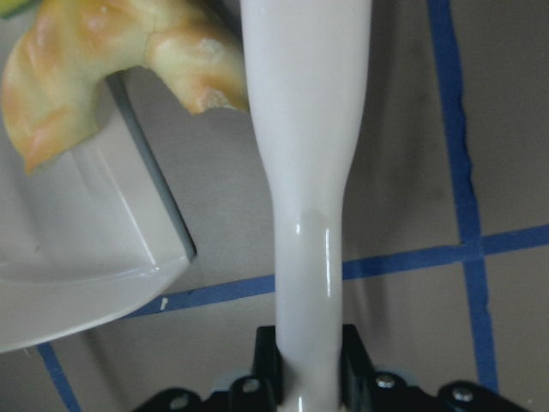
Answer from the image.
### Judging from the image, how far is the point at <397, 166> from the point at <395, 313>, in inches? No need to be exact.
3 in

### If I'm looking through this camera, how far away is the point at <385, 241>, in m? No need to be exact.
0.19 m

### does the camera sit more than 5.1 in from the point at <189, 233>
yes

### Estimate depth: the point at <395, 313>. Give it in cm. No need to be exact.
20 cm

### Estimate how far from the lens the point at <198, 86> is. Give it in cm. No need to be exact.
15 cm

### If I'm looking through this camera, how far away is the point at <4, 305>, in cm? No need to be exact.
20 cm

